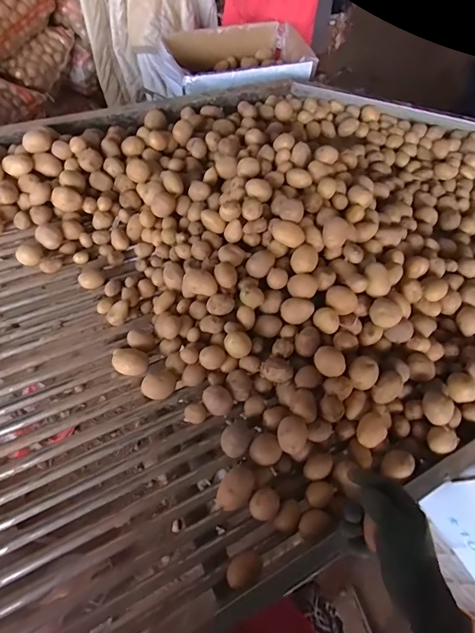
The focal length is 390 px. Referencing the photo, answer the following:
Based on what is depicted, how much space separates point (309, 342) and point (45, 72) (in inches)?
57.77

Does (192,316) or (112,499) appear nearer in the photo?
(112,499)

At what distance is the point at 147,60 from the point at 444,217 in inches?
51.76

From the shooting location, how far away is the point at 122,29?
4.816 ft

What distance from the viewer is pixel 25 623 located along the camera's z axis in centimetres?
46.6

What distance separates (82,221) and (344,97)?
77.9cm

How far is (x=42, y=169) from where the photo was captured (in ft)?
2.534

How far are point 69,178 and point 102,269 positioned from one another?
0.630 feet

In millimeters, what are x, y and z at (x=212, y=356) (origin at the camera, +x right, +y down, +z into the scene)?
(-40, 64, 619)

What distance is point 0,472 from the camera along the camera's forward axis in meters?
0.535

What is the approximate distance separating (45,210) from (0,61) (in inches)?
37.82

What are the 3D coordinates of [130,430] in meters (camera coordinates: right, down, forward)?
(-0.161, 0.173, 0.589)

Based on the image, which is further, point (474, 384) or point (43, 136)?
point (43, 136)

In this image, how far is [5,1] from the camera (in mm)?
1218

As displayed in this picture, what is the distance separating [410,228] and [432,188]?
206mm

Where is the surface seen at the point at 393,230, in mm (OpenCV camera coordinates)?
(299, -165, 746)

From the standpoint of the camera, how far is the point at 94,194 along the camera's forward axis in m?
0.801

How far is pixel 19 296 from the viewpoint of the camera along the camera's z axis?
685 mm

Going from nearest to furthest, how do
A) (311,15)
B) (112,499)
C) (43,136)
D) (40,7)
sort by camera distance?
(112,499) → (43,136) → (311,15) → (40,7)

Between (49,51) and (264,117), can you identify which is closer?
(264,117)

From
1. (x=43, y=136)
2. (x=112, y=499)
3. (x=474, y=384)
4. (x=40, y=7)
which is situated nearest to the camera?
(x=112, y=499)

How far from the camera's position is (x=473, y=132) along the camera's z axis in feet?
3.314

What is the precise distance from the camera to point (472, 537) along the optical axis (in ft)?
2.245
